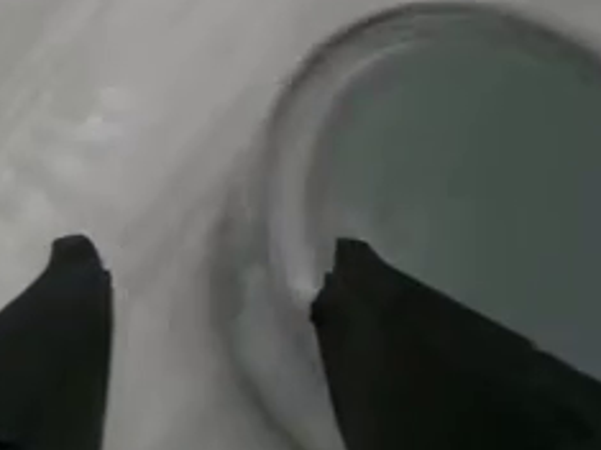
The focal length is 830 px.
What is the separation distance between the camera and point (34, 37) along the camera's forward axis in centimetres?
16.0

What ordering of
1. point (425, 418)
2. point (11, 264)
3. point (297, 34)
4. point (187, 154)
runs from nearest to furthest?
point (425, 418)
point (11, 264)
point (187, 154)
point (297, 34)

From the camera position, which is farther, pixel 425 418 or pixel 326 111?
pixel 326 111

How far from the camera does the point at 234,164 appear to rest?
0.540 ft

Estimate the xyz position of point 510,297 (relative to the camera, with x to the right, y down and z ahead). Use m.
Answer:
(0.030, 0.010, 0.134)

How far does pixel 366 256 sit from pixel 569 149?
55 mm

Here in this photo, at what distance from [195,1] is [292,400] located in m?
0.09

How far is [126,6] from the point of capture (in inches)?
6.73

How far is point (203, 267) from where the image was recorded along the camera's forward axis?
15.4cm

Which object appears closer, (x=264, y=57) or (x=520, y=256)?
(x=520, y=256)

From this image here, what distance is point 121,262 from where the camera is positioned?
0.488 ft

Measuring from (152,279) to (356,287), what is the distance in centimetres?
6.4

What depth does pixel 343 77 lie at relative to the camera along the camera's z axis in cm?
13.4

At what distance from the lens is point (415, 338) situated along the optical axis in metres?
0.08

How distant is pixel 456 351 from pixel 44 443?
0.04 meters

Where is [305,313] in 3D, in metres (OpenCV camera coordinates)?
(0.000, 0.012, 0.118)

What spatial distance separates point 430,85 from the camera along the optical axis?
138 mm

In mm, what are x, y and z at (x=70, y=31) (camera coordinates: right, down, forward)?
(-47, -40, 164)

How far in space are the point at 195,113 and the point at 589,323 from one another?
0.08m

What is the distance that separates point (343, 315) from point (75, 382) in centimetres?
3.5

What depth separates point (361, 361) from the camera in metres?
0.09

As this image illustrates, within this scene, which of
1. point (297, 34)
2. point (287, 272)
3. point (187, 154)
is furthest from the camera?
point (297, 34)

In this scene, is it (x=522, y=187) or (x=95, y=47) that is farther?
(x=95, y=47)
